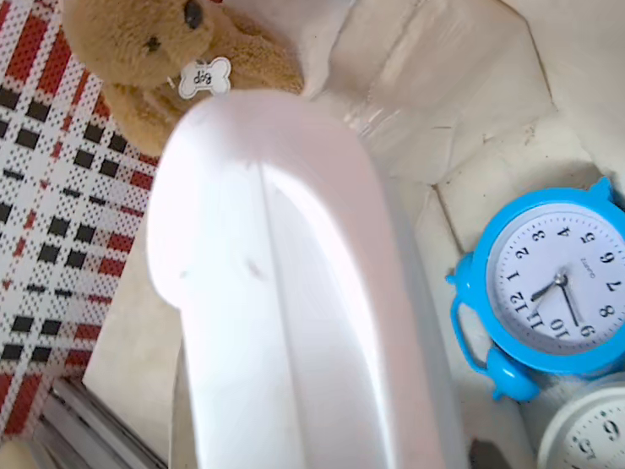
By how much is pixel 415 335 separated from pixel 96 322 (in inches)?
28.69

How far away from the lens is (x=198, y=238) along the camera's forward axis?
0.076 metres

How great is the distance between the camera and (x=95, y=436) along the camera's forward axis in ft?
2.123

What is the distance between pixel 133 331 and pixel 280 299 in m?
0.628

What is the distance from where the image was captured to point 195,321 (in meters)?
0.075

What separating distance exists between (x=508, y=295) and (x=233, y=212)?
1.055ft

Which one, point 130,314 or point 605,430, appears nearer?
point 605,430

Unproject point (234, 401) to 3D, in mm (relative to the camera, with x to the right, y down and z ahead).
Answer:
(-9, 19, 72)

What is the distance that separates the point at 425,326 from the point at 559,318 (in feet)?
0.987

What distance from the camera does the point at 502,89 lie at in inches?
13.67

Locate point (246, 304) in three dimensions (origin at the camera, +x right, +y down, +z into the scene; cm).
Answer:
(-0.8, 0.8, 7.3)

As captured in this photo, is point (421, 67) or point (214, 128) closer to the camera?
point (214, 128)

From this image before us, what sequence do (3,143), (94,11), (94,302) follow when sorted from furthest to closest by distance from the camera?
(94,302) > (3,143) > (94,11)

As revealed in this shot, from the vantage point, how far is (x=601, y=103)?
28.0 centimetres

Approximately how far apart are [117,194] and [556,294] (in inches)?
21.35

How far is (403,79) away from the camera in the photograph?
10.29 inches

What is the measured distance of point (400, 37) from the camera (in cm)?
24.0

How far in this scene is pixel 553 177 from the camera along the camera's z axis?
0.384 meters

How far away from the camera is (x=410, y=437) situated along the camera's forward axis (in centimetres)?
7.0

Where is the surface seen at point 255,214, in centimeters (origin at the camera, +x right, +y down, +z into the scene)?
(-0.7, -0.3, 7.4)

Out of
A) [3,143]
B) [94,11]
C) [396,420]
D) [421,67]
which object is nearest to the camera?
[396,420]

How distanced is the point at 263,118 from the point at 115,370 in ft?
2.091

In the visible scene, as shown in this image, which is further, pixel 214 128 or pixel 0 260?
pixel 0 260
